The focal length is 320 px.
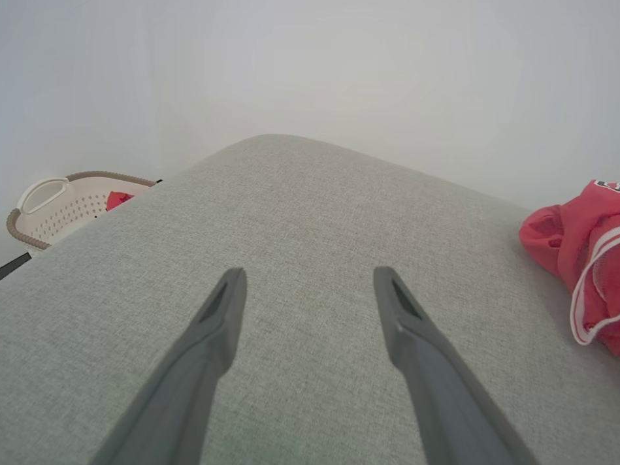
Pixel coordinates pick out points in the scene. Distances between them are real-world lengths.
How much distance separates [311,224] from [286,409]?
6.08 inches

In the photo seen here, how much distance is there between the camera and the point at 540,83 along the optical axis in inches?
18.76

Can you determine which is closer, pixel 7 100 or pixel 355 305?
pixel 355 305

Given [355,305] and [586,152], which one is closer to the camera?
[355,305]

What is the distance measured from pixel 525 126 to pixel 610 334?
1.365 feet

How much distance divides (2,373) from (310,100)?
587 mm

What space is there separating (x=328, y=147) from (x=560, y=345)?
34.6cm

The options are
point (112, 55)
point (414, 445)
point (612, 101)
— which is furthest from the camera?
point (112, 55)

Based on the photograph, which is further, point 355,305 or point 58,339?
point 355,305

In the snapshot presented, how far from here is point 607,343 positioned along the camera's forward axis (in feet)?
0.732

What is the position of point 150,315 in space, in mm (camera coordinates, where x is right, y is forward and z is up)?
(-98, 198, -51)

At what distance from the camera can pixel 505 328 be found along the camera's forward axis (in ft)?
0.744

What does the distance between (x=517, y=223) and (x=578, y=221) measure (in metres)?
0.116

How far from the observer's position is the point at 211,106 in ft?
2.324

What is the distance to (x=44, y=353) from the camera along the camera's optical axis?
0.553 feet

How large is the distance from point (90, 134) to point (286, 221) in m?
0.588

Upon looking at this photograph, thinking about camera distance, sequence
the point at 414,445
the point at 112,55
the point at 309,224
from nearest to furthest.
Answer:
the point at 414,445, the point at 309,224, the point at 112,55

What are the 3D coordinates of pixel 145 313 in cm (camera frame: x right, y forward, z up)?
(-10.1, 19.8, -5.0)

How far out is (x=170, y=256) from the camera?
0.238m

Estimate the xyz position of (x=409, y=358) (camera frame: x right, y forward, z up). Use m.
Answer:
(0.024, 0.076, -0.030)

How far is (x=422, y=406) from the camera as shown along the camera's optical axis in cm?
6.9

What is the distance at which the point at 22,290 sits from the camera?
0.642 feet

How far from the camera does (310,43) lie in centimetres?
56.0
